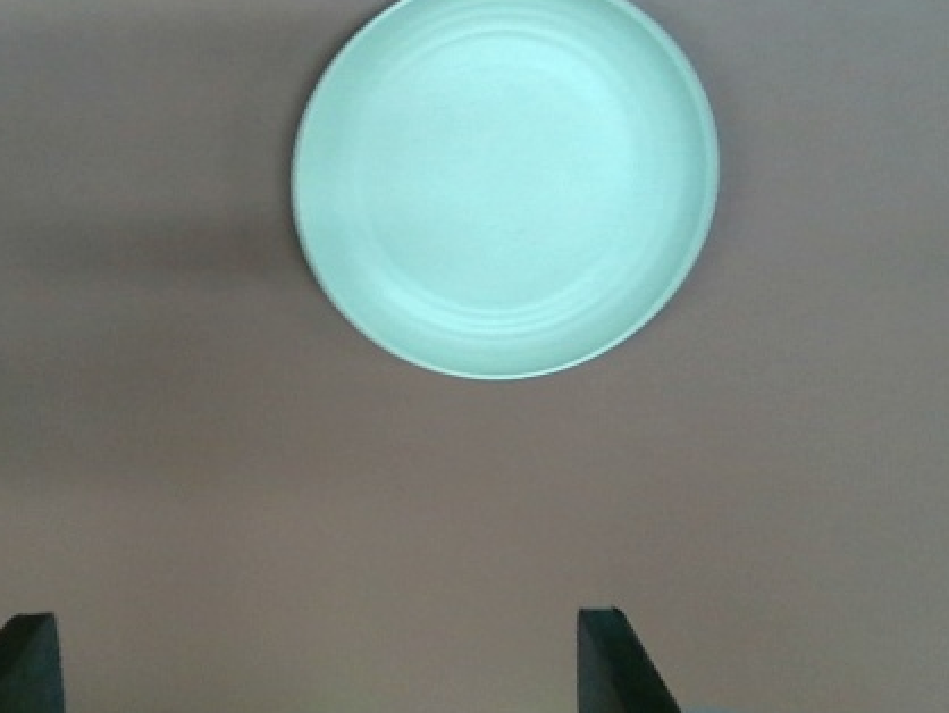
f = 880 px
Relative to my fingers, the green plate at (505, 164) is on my right.
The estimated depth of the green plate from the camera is 48.2cm.
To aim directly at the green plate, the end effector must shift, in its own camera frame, up.
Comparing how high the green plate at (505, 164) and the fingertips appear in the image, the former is higher.
